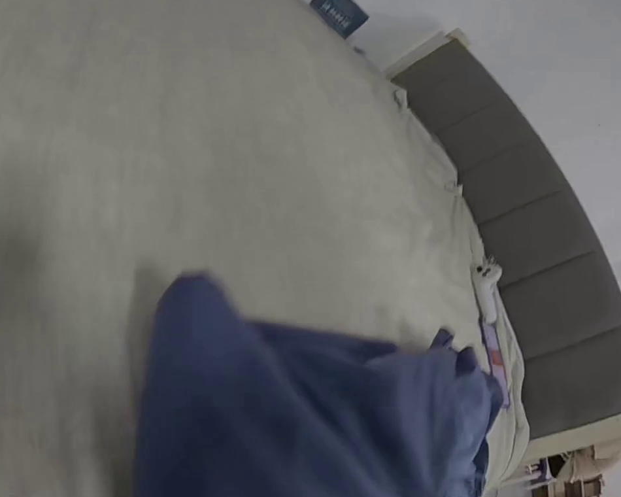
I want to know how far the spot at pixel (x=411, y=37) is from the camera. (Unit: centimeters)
115.4 centimeters
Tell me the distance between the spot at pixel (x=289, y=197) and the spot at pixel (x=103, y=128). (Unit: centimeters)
14.7 centimeters
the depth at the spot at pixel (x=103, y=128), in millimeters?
172 millimeters
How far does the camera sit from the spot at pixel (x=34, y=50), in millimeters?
155 millimeters
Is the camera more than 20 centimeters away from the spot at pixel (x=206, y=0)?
yes
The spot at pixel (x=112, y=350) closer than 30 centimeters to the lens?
yes
